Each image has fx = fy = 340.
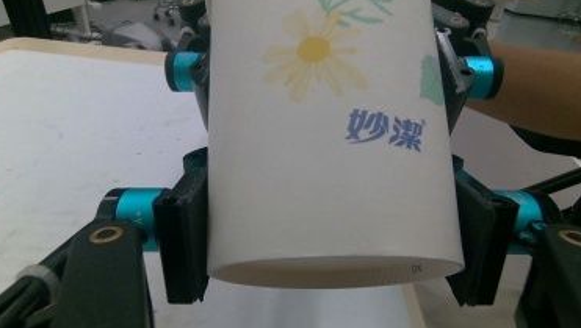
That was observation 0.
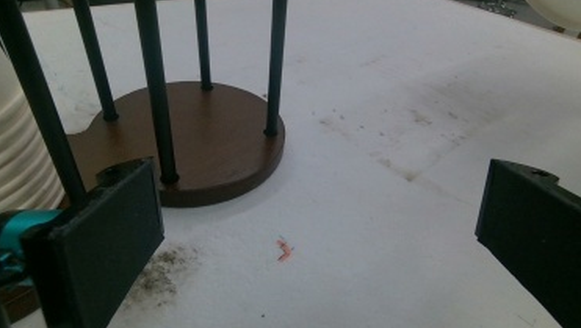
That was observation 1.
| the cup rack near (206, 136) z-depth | 7.4 in. |
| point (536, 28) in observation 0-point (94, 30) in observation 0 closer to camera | Point (94, 30) in observation 0. |
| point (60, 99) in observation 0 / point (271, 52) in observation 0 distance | 16.3 in. |
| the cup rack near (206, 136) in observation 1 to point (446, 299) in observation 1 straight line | 5.5 in. |
